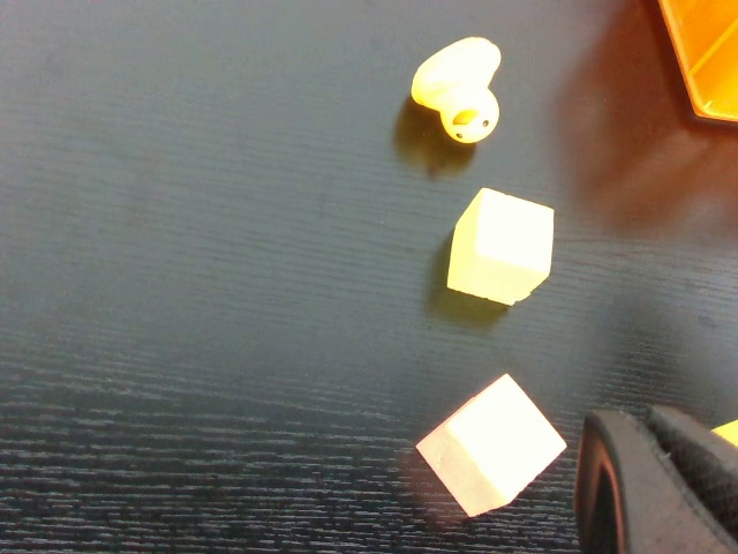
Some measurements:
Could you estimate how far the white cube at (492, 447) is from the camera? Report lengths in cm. 26.9 cm
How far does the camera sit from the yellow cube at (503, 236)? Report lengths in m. 0.319 m
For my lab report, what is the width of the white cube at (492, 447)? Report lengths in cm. 5.1 cm
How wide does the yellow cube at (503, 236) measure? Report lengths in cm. 5.1 cm
